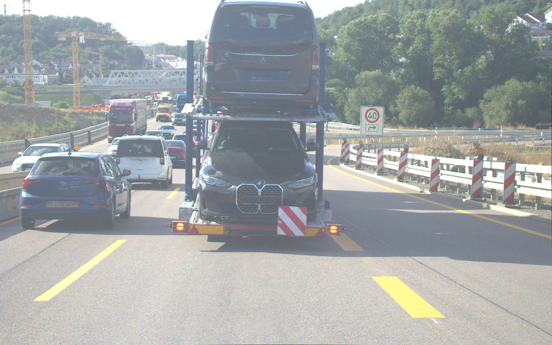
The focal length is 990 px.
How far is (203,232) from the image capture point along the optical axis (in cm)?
1457

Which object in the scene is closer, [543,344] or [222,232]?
[543,344]

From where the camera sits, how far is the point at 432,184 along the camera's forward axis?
36.3 metres

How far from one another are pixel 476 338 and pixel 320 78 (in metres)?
7.43

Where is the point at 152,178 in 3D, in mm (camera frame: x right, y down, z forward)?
(-4039, 308, 32685)

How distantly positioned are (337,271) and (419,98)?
41.1m

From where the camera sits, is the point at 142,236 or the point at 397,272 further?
the point at 142,236

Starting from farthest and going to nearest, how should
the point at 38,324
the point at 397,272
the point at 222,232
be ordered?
the point at 222,232 → the point at 397,272 → the point at 38,324

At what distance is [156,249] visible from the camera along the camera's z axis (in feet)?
48.8

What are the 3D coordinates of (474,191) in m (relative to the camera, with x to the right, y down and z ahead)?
(6.92, 0.76, 33.96)

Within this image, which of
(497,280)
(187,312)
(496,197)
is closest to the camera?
(187,312)

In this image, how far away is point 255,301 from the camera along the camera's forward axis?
395 inches

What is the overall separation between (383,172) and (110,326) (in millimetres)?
38089

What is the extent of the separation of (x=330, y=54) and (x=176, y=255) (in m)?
5.54

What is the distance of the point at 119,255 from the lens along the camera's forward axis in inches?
559

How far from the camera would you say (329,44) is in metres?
17.9

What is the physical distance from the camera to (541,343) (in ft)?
25.9

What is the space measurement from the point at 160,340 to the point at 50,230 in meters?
10.4

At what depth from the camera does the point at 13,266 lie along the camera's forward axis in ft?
41.9

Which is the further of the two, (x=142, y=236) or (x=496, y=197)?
(x=496, y=197)

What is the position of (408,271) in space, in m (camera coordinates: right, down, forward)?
(1.72, 1.30, 12.62)

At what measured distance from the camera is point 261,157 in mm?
15022

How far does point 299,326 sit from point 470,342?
59.3 inches
